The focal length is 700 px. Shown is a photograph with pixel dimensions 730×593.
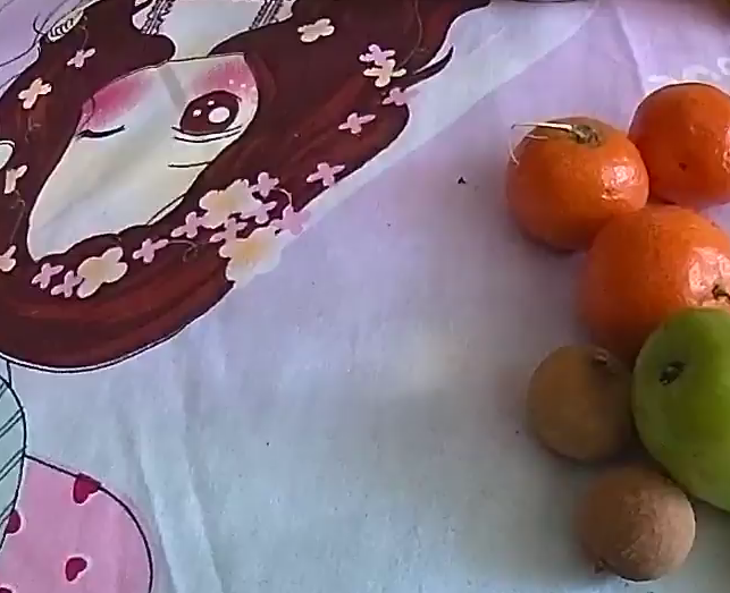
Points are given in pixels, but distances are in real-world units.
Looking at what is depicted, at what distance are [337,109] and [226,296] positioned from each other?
0.241 ft

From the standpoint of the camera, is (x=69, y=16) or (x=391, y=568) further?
(x=69, y=16)

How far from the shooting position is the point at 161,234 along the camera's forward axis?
0.656 ft

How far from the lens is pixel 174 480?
15.8 cm

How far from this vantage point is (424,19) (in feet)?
0.780

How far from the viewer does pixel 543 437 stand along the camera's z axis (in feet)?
0.477

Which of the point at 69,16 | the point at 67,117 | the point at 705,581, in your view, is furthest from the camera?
the point at 69,16

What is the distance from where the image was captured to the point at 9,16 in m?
0.273

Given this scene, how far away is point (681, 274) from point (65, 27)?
0.821ft

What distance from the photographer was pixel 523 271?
6.94 inches

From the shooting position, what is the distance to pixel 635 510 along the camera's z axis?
0.123m

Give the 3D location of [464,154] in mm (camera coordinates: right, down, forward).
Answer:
(28, -42, 200)

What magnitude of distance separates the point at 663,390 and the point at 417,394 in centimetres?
6.0

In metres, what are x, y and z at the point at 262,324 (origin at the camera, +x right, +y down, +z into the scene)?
(-0.026, 0.007, 0.178)

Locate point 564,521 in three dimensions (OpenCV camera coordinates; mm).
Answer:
(43, 48, 141)

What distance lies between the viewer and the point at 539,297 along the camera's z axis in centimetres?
17.2

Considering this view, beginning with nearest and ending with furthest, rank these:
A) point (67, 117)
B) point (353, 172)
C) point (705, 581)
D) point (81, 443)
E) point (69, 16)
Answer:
point (705, 581) → point (81, 443) → point (353, 172) → point (67, 117) → point (69, 16)

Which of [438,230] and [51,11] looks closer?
[438,230]

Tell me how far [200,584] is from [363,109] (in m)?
0.148

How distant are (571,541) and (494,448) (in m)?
0.027

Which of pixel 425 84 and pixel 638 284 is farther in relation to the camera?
pixel 425 84

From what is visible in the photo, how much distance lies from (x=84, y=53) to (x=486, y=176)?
166 mm

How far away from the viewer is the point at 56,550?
15.2cm
